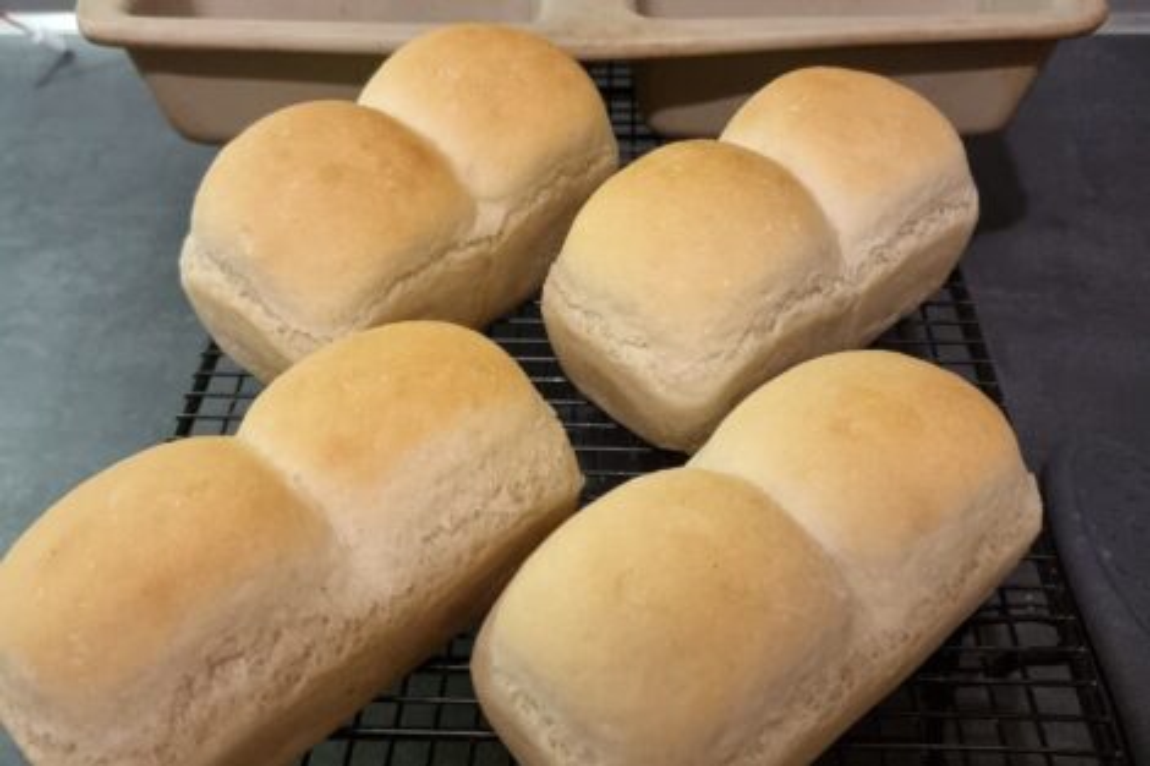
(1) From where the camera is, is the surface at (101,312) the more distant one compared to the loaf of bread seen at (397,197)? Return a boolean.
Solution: true
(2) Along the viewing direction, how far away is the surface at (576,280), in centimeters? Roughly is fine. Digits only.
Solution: 54
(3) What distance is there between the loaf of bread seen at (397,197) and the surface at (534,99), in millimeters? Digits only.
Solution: 63
